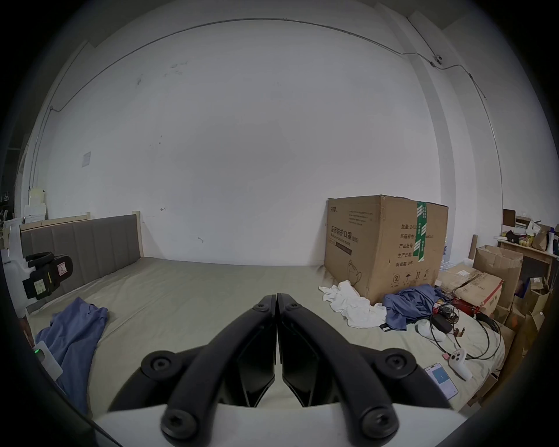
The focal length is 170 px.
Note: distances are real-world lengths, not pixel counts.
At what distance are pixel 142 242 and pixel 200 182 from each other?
29.46 inches

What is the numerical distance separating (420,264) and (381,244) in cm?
30.8

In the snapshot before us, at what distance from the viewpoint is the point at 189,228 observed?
111.1 centimetres

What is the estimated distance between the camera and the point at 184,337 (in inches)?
15.66

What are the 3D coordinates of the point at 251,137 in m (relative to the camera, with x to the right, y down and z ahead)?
(-0.199, -0.620, 1.068)

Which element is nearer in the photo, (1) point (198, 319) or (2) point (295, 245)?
(1) point (198, 319)

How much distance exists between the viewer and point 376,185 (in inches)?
45.73

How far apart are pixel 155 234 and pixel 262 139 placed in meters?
1.110

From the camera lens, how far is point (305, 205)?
1.151 metres

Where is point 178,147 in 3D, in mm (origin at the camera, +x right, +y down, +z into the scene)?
(-781, -590, 1032)

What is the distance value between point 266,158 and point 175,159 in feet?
2.322

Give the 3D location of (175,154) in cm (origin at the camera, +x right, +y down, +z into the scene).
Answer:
(-80.2, -53.3, 103.7)

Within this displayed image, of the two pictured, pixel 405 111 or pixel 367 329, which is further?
pixel 405 111

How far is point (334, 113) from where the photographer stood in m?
1.078

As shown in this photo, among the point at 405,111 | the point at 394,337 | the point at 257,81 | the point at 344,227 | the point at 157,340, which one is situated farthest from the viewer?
the point at 405,111

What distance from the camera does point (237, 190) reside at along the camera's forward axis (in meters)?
1.107

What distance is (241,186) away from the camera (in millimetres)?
1105

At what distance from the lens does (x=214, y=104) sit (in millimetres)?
1010

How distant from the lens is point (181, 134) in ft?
3.349

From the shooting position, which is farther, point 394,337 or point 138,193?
point 138,193

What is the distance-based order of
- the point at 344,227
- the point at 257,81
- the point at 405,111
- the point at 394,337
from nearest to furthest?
the point at 394,337 < the point at 344,227 < the point at 257,81 < the point at 405,111

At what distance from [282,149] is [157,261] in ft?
4.099

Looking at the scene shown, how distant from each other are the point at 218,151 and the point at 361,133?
3.682 feet
